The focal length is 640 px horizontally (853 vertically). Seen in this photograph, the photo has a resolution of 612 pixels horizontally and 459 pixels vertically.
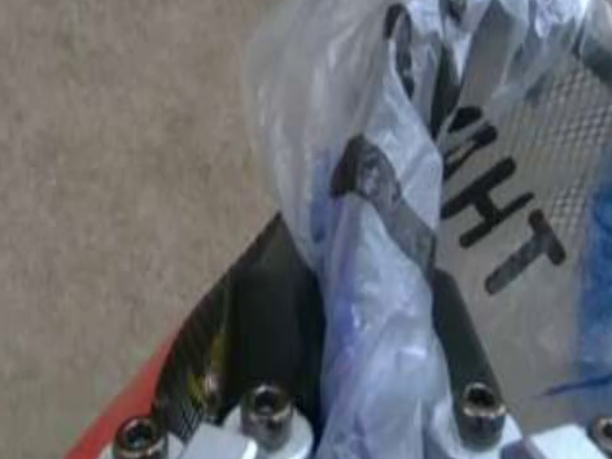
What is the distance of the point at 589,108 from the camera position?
17.7 cm

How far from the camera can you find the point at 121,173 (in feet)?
1.920

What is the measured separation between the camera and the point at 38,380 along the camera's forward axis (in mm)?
462

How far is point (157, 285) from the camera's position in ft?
1.777

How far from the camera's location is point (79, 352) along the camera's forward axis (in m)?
0.485

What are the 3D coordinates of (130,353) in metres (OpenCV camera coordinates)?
(-0.142, 0.075, 0.501)

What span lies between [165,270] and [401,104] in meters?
0.453

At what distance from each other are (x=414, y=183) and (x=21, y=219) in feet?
1.579

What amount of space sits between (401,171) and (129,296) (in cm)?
44.3

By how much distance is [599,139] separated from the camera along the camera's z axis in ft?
0.586

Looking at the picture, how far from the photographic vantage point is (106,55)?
0.653m

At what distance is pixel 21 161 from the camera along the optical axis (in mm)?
550

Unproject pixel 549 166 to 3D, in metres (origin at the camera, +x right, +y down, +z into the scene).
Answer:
(0.069, -0.013, 0.183)

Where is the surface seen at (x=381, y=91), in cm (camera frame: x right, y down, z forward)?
(1.5, -2.0, 12.4)

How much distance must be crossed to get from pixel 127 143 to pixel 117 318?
15.1 cm

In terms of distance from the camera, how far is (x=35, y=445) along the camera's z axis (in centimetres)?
43.8
